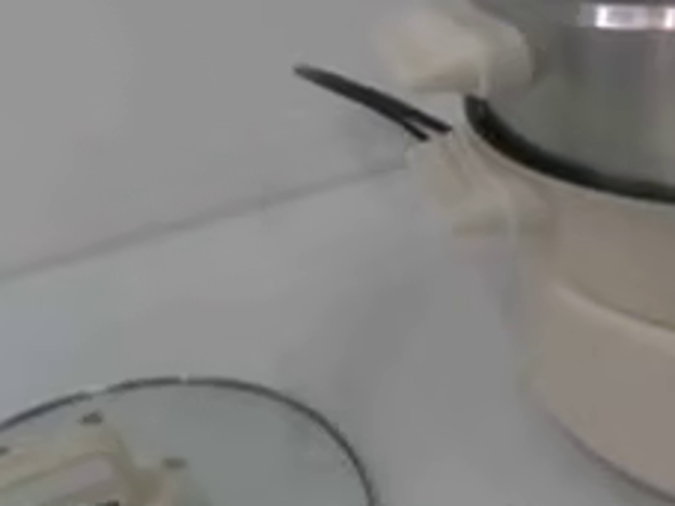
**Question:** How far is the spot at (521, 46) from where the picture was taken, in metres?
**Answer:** 0.340

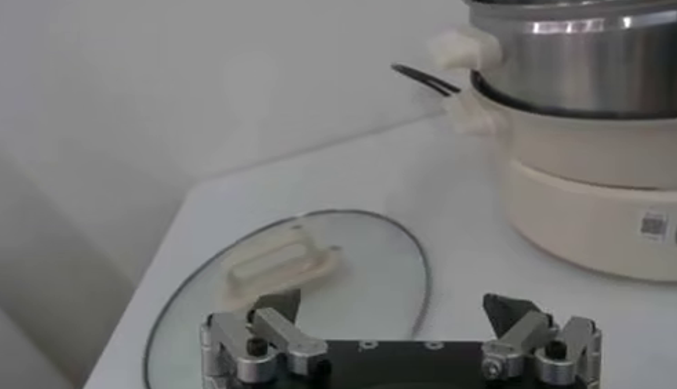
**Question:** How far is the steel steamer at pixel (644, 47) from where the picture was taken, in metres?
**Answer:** 0.243

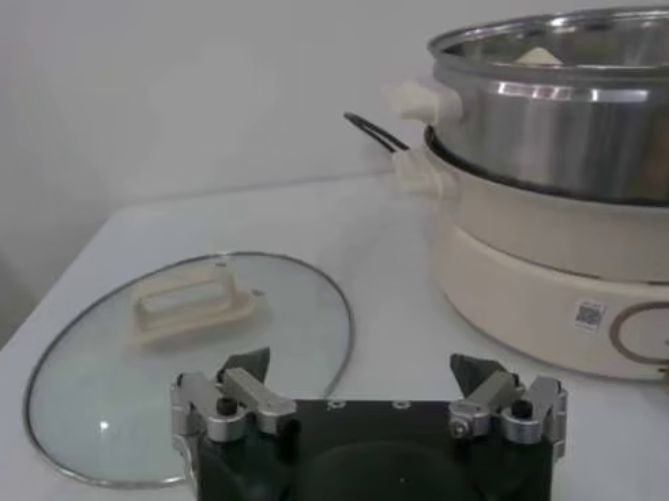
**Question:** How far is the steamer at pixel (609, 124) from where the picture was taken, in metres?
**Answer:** 0.235

